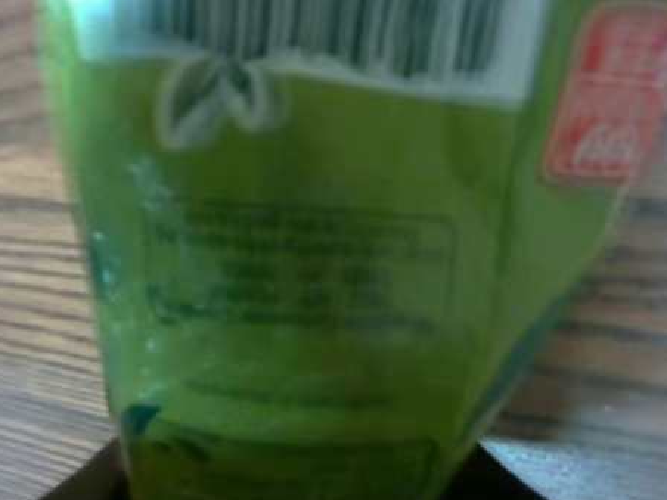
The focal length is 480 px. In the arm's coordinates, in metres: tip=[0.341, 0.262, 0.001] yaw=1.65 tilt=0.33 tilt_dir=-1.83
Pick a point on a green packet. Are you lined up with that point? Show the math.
Green packet: pixel (359, 142)
Going straight down, the gripper lands at: (309, 381)
Offset right in the picture ~ 0.013 m
Offset up in the picture ~ 0.055 m
Picture right, in the arm's axes = (cos(yaw), sin(yaw)) = (cos(1.65), sin(1.65)) = (-0.079, 0.997)
Picture up, in the arm's axes = (-sin(yaw), cos(yaw)) = (-0.997, -0.079)
Move = offset right * picture right + offset up * picture up = 0.013 * (-0.079, 0.997) + 0.055 * (-0.997, -0.079) = (-0.056, 0.009) m
New position = tip + move = (0.341, 0.262) + (-0.056, 0.009) = (0.285, 0.271) m
Length of the move = sqrt((-0.056)**2 + 0.009**2) = 0.057 m
Lined up (within 0.02 m)? 0.057 >= 0.02, so no
